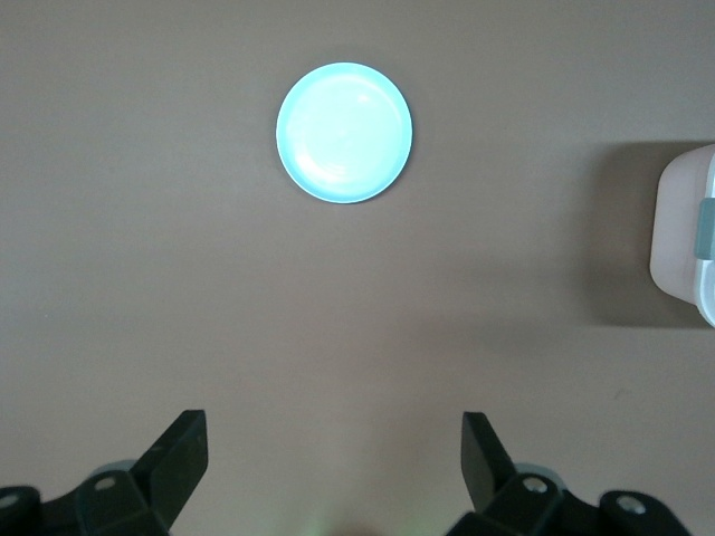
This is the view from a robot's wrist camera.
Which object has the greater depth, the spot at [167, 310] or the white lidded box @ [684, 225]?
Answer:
The spot at [167, 310].
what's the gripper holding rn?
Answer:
nothing, it's empty
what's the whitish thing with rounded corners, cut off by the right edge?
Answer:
It looks like a plastic container with a lid and a teal clip.
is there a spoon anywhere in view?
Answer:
No, there's no spoon in view.
